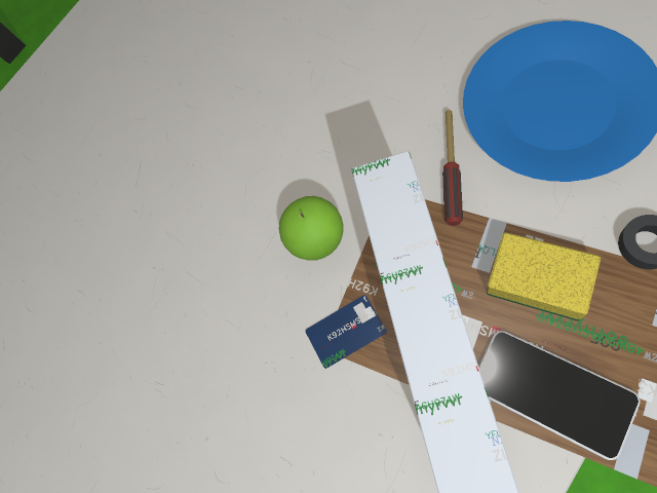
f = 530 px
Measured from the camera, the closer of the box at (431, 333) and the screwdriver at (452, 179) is the box.
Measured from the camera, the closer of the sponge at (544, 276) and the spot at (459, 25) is the sponge at (544, 276).
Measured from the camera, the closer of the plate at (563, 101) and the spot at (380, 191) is the spot at (380, 191).
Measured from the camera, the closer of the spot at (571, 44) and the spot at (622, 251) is the spot at (622, 251).
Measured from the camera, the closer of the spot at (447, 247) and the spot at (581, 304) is the spot at (581, 304).
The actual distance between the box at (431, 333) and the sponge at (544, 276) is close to 20.8 cm.
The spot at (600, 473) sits 109.7 cm from the camera.
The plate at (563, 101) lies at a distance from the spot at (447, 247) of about 23.9 cm.
